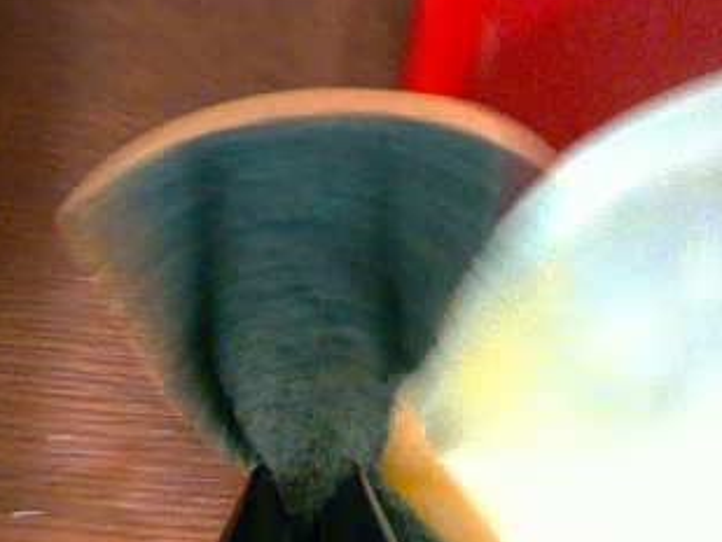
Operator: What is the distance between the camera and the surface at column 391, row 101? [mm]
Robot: ~148 millimeters
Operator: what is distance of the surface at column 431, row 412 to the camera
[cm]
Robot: ~14.6 centimeters
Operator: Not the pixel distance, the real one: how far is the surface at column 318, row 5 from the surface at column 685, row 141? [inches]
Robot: ~2.9 inches
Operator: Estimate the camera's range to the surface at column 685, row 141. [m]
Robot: ~0.143 meters
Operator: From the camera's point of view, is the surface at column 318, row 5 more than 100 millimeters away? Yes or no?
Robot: yes
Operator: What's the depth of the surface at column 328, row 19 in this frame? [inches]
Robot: ~5.9 inches
